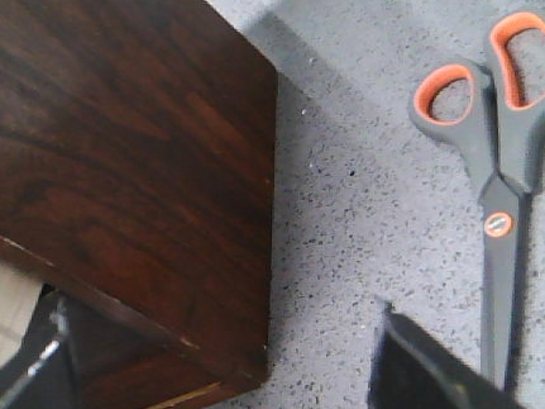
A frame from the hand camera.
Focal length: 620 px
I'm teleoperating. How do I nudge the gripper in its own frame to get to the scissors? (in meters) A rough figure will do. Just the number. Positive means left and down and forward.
(-0.12, 0.00, 0.16)
